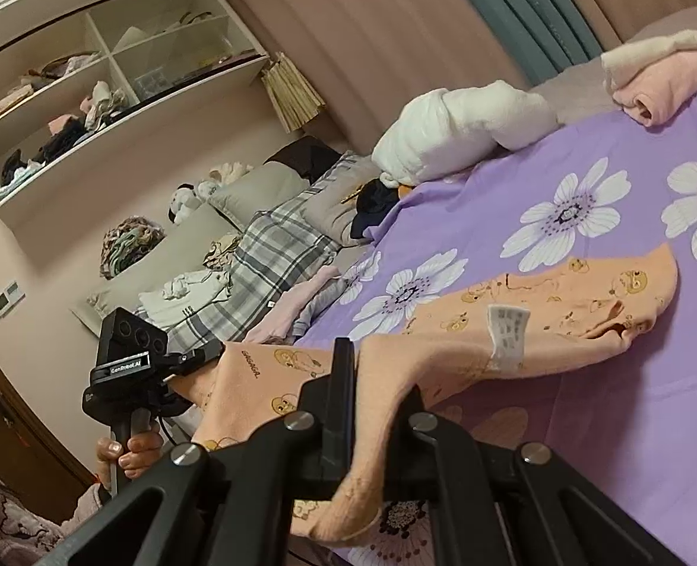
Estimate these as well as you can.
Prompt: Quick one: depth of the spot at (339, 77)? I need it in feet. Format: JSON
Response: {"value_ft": 5.6}

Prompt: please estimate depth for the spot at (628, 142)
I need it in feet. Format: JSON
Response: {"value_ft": 1.5}

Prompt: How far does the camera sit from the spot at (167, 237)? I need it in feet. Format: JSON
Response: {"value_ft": 4.7}

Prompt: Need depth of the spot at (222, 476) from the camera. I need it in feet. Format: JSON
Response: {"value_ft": 0.2}

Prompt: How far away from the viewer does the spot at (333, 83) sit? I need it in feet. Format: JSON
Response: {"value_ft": 5.7}

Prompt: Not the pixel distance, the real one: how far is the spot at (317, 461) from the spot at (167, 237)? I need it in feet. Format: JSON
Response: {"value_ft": 5.2}

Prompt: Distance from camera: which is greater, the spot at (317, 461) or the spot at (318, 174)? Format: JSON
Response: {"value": "spot at (318, 174)"}

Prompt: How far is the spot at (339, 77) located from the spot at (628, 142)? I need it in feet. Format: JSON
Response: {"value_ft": 5.2}

